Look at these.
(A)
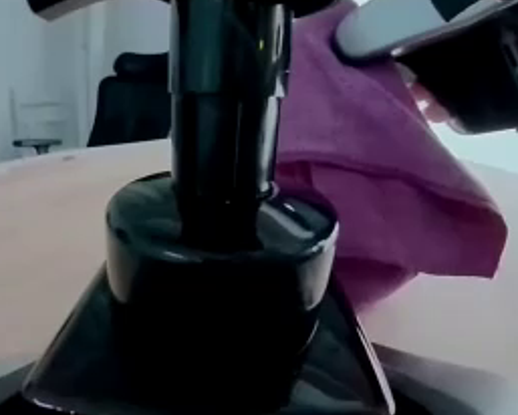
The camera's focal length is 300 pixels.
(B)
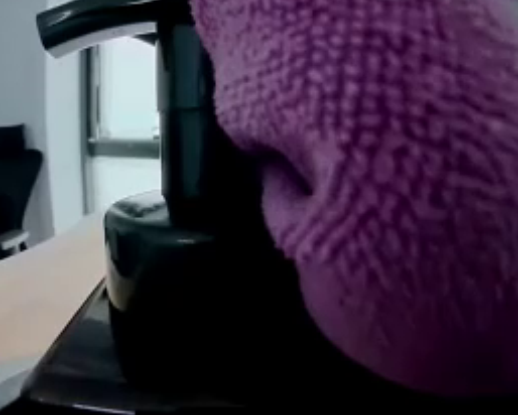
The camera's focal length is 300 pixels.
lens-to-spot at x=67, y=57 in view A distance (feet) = 5.4
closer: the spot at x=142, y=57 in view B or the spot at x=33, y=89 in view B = spot at x=33, y=89 in view B
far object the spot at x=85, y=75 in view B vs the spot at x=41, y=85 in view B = spot at x=85, y=75 in view B
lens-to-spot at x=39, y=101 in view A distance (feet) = 5.2
